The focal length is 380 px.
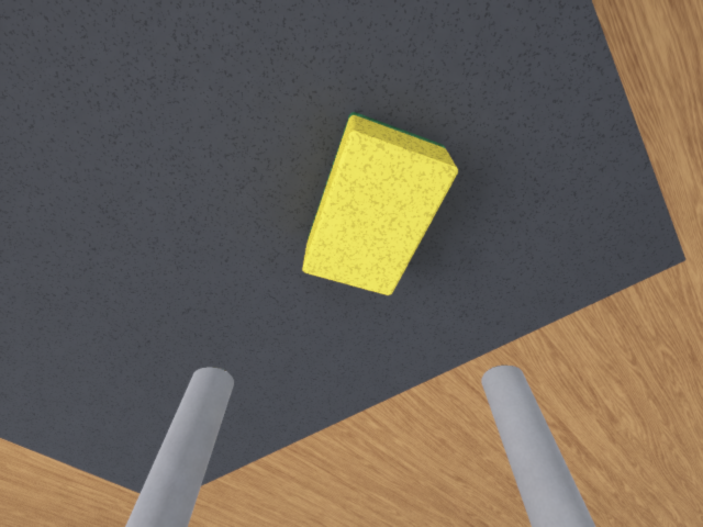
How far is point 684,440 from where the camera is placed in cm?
191.3

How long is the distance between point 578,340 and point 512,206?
58.50 inches

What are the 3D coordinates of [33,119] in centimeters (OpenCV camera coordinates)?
(-19.1, -8.7, 22.8)

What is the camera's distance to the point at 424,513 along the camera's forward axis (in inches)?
95.17

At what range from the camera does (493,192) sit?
257 millimetres

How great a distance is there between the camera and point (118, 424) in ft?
1.378

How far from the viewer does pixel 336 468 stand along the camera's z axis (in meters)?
2.077

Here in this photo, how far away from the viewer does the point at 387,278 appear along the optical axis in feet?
0.818

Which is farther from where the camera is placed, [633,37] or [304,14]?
[633,37]

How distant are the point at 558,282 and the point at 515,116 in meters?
0.143

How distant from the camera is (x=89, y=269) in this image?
29.5 centimetres

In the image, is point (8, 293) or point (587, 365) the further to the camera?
point (587, 365)

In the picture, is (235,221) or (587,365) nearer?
(235,221)

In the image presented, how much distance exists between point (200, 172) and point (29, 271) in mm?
172

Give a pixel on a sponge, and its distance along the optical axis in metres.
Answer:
(377, 204), 0.218 metres

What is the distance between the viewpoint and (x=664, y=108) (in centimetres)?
97.7

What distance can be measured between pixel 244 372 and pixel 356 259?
0.198 m

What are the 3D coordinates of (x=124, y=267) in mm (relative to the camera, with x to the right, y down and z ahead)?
(-175, 3, 293)
